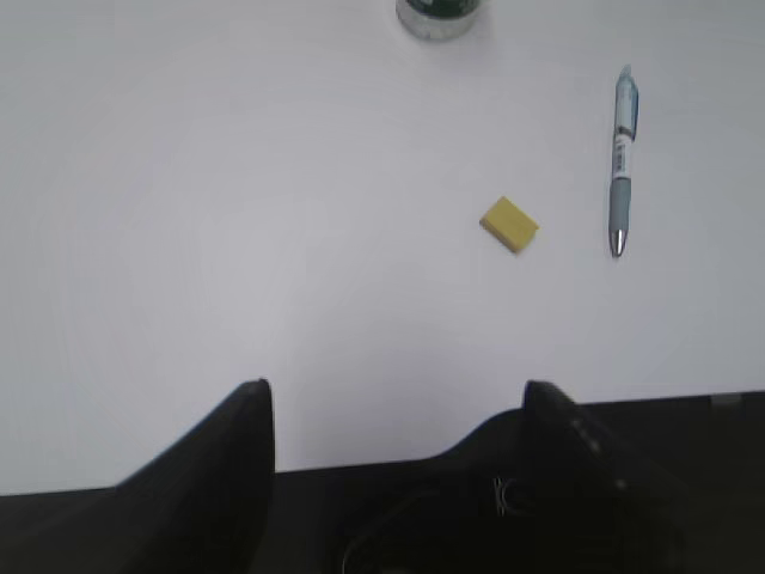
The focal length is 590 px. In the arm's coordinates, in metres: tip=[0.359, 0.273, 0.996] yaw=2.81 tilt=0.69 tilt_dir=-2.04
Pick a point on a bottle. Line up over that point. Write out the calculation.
Bottle: pixel (428, 18)
Going straight down, the gripper lands at: (341, 449)
Gap right in the picture ≈ 0.048 m
Gap up in the picture ≈ 0.280 m
Picture right, in the arm's axes = (cos(yaw), sin(yaw)) = (cos(2.81), sin(2.81)) = (-0.946, 0.326)
Picture up, in the arm's axes = (-sin(yaw), cos(yaw)) = (-0.326, -0.946)
Move = gap right × picture right + gap up × picture up = 0.048 × (-0.946, 0.326) + 0.280 × (-0.326, -0.946) = (-0.137, -0.249) m
Goal = tip + move = (0.359, 0.273) + (-0.137, -0.249) = (0.222, 0.024) m
Distance to move = √((-0.137)² + (-0.249)²) = 0.284 m
Lined up before the move (within 0.02 m)? 0.284 ≥ 0.02, so no
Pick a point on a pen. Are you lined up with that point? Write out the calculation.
Pen: pixel (625, 118)
Going straight down, the gripper lands at: (341, 449)
Gap right in the picture ≈ 0.187 m
Gap up in the picture ≈ 0.221 m
Picture right, in the arm's axes = (cos(yaw), sin(yaw)) = (cos(2.81), sin(2.81)) = (-0.946, 0.326)
Picture up, in the arm's axes = (-sin(yaw), cos(yaw)) = (-0.326, -0.946)
Move = gap right × picture right + gap up × picture up = 0.187 × (-0.946, 0.326) + 0.221 × (-0.326, -0.946) = (-0.249, -0.148) m
Goal = tip + move = (0.359, 0.273) + (-0.249, -0.148) = (0.110, 0.125) m
Distance to move = √((-0.249)² + (-0.148)²) = 0.290 m
Lined up (within 0.02 m)? 0.290 ≥ 0.02, so no
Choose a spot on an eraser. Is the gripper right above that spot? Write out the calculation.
Eraser: pixel (506, 221)
Going straight down, the gripper lands at: (341, 449)
Gap right in the picture ≈ 0.098 m
Gap up in the picture ≈ 0.139 m
Picture right, in the arm's axes = (cos(yaw), sin(yaw)) = (cos(2.81), sin(2.81)) = (-0.946, 0.326)
Picture up, in the arm's axes = (-sin(yaw), cos(yaw)) = (-0.326, -0.946)
Move = gap right × picture right + gap up × picture up = 0.098 × (-0.946, 0.326) + 0.139 × (-0.326, -0.946) = (-0.138, -0.100) m
Goal = tip + move = (0.359, 0.273) + (-0.138, -0.100) = (0.221, 0.173) m
Distance to move = √((-0.138)² + (-0.100)²) = 0.170 m
Lined up (within 0.02 m)? 0.170 ≥ 0.02, so no
